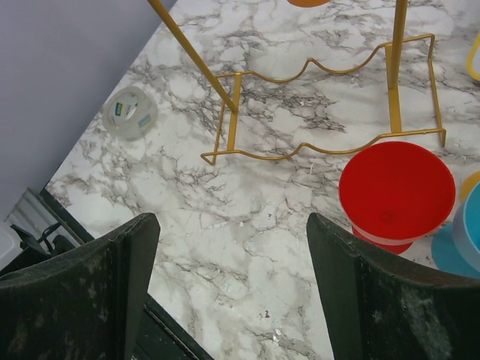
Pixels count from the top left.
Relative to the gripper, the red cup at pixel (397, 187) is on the right.
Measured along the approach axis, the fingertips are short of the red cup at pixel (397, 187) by 0.094 m.
